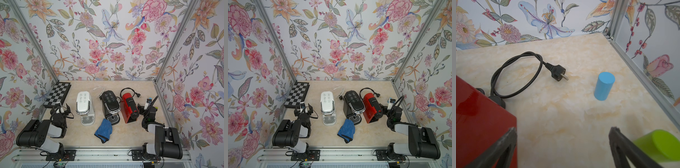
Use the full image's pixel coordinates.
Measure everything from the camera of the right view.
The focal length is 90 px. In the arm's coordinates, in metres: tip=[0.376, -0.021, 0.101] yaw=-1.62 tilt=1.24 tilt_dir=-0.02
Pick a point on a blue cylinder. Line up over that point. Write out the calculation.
Blue cylinder: pixel (604, 86)
Where the gripper would land: (567, 152)
Gap right in the picture ≈ 0.076 m
Gap up in the picture ≈ 0.089 m
Picture right, in the arm's axes = (cos(yaw), sin(yaw)) = (cos(-1.62), sin(-1.62)) = (-0.049, -0.999)
Picture up, in the arm's axes = (-sin(yaw), cos(yaw)) = (0.999, -0.049)
Move = gap right × picture right + gap up × picture up = 0.076 × (-0.049, -0.999) + 0.089 × (0.999, -0.049) = (0.085, -0.080) m
Goal = tip + move = (0.376, -0.021) + (0.085, -0.080) = (0.461, -0.101) m
Length of the move = √(0.085² + (-0.080)²) = 0.117 m
Lined up before moving (within 0.02 m)? 0.117 ≥ 0.02, so no
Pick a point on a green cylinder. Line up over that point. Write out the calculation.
Green cylinder: pixel (661, 145)
Where the gripper would land: (567, 152)
Gap right in the picture ≈ 0.111 m
Gap up in the picture ≈ -0.004 m
Picture right, in the arm's axes = (cos(yaw), sin(yaw)) = (cos(-1.62), sin(-1.62)) = (-0.049, -0.999)
Picture up, in the arm's axes = (-sin(yaw), cos(yaw)) = (0.999, -0.049)
Move = gap right × picture right + gap up × picture up = 0.111 × (-0.049, -0.999) + (-0.004) × (0.999, -0.049) = (-0.009, -0.111) m
Goal = tip + move = (0.376, -0.021) + (-0.009, -0.111) = (0.367, -0.132) m
Length of the move = √((-0.009)² + (-0.111)²) = 0.111 m
Lined up before moving (within 0.02 m)? 0.111 ≥ 0.02, so no
